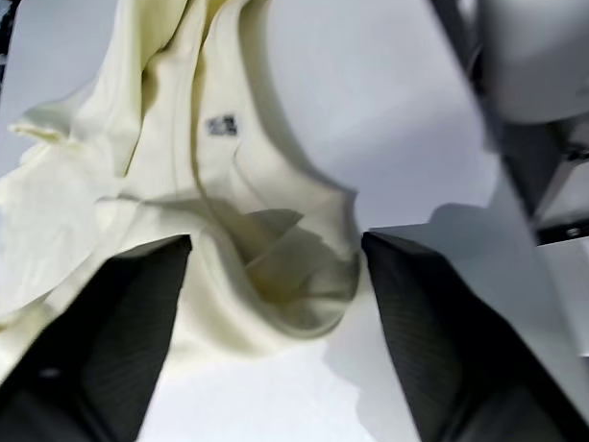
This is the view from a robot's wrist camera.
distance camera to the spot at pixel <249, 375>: 0.121 m
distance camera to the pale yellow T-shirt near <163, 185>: 0.153 m
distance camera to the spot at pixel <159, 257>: 0.080 m
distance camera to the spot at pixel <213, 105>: 0.147 m
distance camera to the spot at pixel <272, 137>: 0.128 m
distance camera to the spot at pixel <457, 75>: 0.105 m
